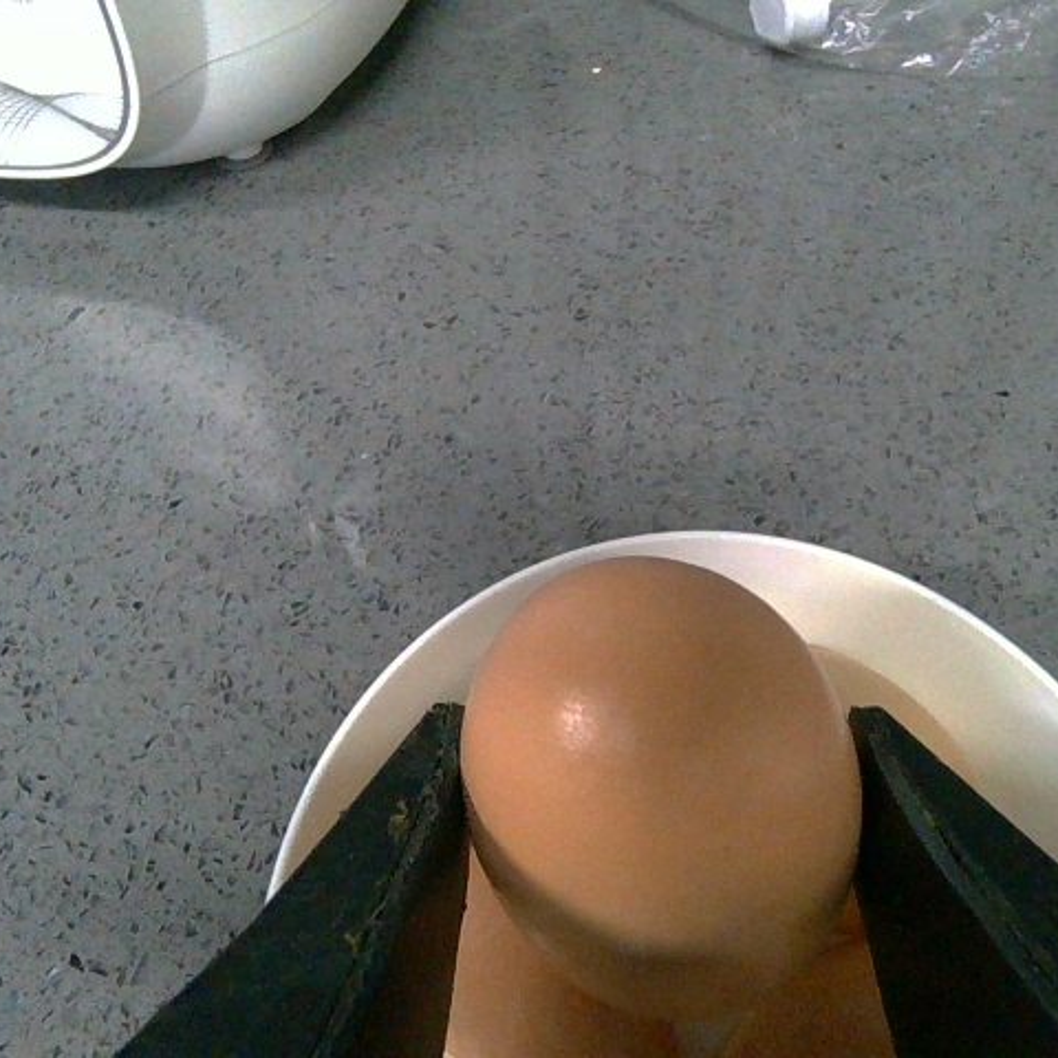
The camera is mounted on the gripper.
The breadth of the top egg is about 37 millimeters.
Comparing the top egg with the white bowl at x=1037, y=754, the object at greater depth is the white bowl.
